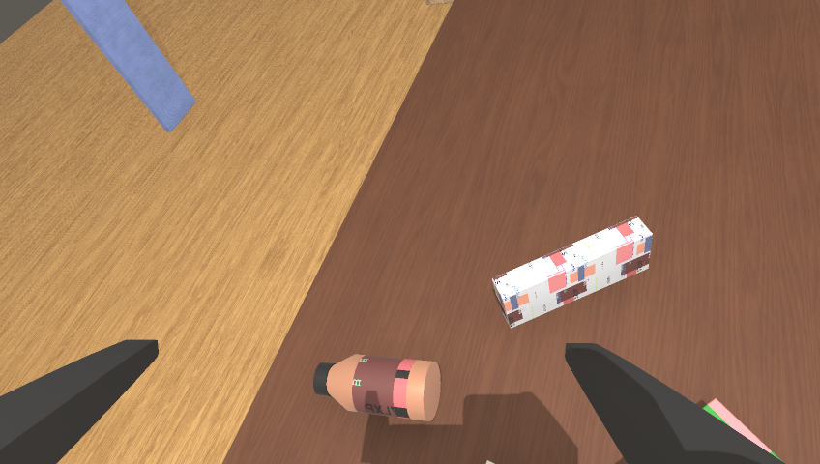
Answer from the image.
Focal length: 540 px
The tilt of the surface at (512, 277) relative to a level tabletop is 0 degrees.
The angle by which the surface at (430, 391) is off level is 90 degrees.
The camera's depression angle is 48 degrees.
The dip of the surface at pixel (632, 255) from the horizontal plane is 90 degrees.
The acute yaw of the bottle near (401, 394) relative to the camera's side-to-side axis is 13 degrees.
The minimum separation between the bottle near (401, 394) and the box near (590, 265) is 7.7 centimetres.
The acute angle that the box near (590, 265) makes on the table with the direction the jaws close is 18 degrees.
